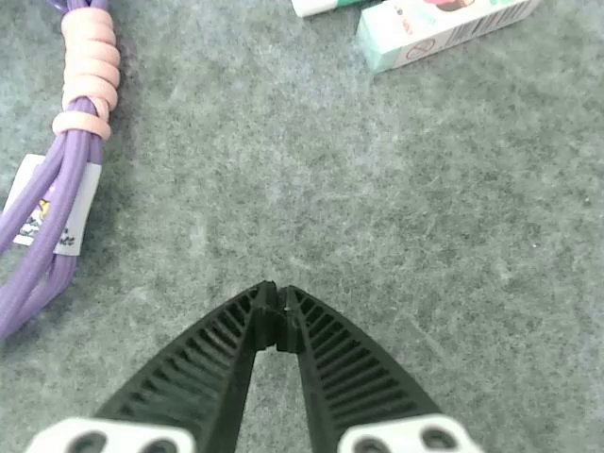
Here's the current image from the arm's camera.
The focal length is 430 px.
Can you tell how far the mint box at pixel column 444, row 26 is from the camera in millimeters? Tell me briefly.
Answer:
The depth is 155 millimetres.
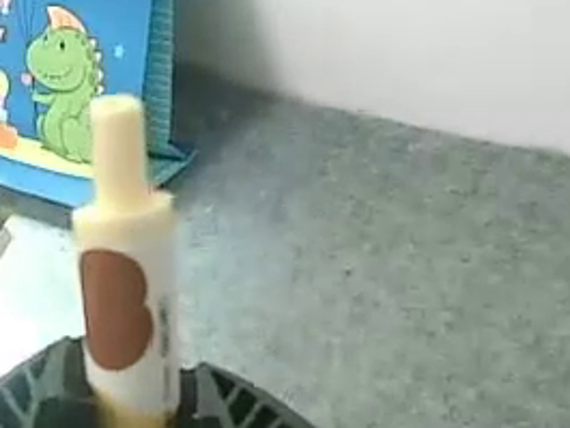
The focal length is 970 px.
Can you tell how far the spot at column 317, row 300 is from the camera in millimeters? Tell me briefly.
Answer:
The depth is 560 millimetres.
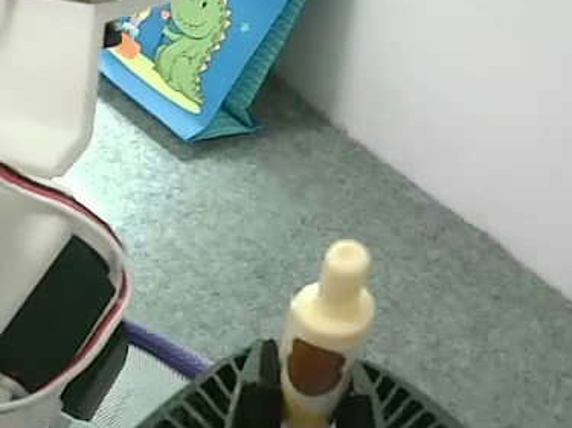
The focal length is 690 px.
Can you tell how far the spot at column 449, row 51 is from the camera in millimeters? Tell me briefly.
Answer:
The depth is 503 millimetres.
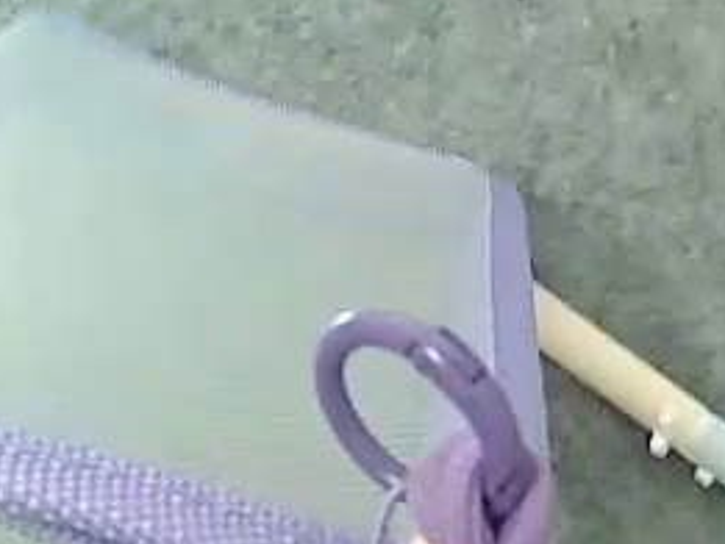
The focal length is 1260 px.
Can you tell how far the spot at column 418, row 176 is from the camera in millimeters? Tell me briefly.
Answer:
The depth is 318 millimetres.
